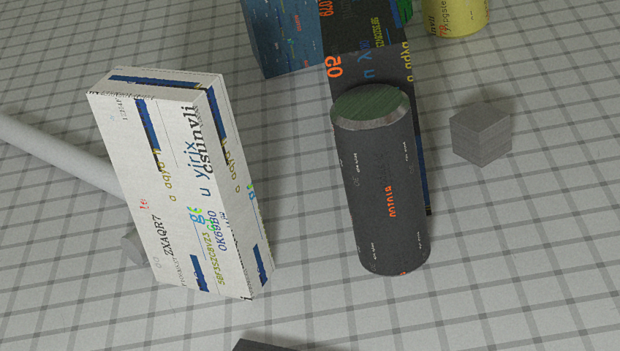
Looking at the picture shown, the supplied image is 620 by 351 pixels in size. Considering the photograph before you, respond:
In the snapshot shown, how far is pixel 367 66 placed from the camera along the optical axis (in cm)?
63.1

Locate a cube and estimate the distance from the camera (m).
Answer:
(480,134), 0.727 m

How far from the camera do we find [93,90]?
1.995 feet

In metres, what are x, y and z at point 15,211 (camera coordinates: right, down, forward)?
(-0.262, 0.032, 0.821)

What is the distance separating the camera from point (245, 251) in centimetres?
64.8

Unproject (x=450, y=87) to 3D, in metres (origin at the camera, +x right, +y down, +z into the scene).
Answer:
(0.130, -0.082, 0.855)

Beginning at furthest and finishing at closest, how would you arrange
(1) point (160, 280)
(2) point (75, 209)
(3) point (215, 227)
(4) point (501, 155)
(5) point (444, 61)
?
(5) point (444, 61) → (2) point (75, 209) → (4) point (501, 155) → (1) point (160, 280) → (3) point (215, 227)

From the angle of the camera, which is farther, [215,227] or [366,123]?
[215,227]

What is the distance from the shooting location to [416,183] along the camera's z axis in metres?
0.623

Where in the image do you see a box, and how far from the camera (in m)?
[184,178], 0.616 m

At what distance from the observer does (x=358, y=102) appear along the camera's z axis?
604 mm

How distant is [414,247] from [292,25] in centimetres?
34.1

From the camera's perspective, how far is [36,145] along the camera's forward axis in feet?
2.841

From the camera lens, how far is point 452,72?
2.871 ft

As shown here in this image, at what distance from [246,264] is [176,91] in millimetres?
140

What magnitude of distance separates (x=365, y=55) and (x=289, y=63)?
0.309 meters

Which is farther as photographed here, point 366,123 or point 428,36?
point 428,36

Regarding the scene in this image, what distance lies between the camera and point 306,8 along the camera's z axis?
0.901 metres

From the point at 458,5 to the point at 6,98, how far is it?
49.5 cm
